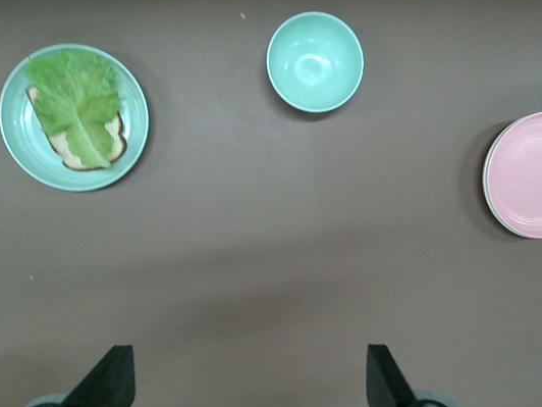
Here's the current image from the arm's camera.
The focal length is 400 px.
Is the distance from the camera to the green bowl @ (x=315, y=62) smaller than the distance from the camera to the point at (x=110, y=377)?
no

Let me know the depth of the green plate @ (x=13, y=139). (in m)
The camera is 0.553 metres from the green plate @ (x=13, y=139).

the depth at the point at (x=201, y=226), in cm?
Roughly 59.6 centimetres from the viewpoint.

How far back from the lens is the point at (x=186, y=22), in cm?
Roughly 57.3 centimetres.

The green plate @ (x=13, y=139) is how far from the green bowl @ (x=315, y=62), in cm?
Roughly 44.2 centimetres in a straight line.

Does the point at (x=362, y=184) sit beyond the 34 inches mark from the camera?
no

